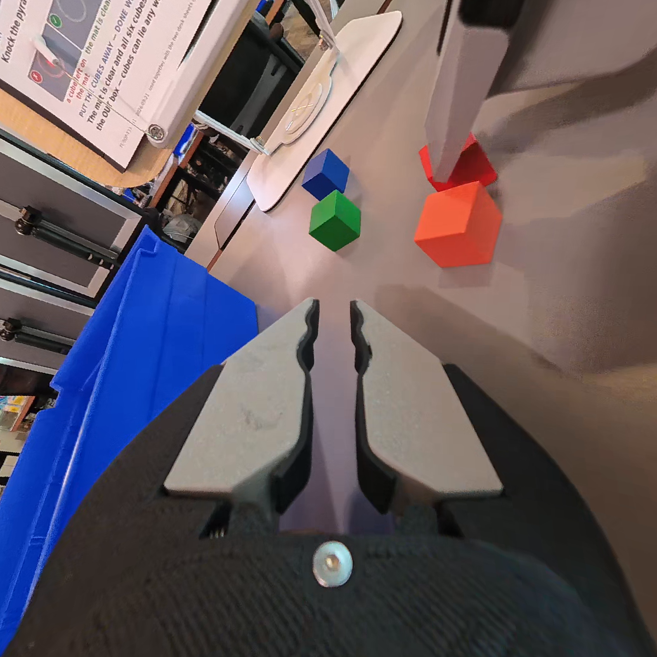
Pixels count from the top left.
How far from the camera would you say the blue bin at <146, 365> is in cm?

17.3 cm

How do the green cube at <334, 221> and the red cube at <469, 167> compare, which is closer to the camera?

the red cube

Camera distance of the spot at pixel <499, 393> in cm?

12.3 cm

What's the spatial distance between the instruction board at <69, 22> and the green cube at <334, 221> in cm?

24.3 cm

From this vantage point, how far off is the blue cube at <326, 174> in cm?

25.2 cm

What depth would a depth sensor at the camera report for the spot at pixel <63, 185> in cm?

64.1 cm

